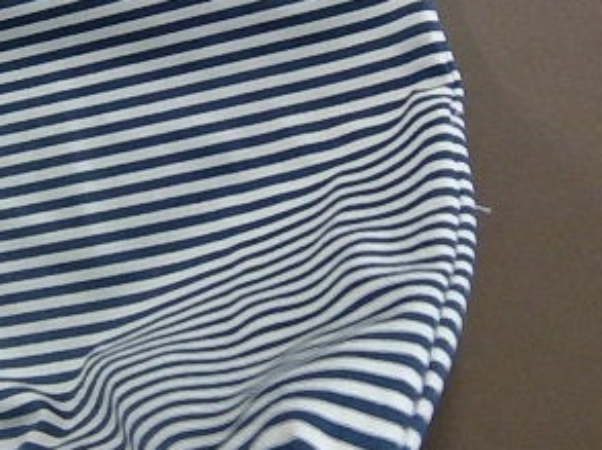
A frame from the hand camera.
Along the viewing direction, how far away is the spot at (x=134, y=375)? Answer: Approx. 261 millimetres
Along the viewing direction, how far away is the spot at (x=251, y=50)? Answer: Approx. 266 millimetres
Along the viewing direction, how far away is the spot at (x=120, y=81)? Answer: Approx. 270 millimetres
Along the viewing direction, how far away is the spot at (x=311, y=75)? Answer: Approx. 266 millimetres
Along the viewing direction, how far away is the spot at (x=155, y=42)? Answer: Approx. 268 millimetres
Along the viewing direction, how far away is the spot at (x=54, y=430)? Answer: Approx. 268 millimetres
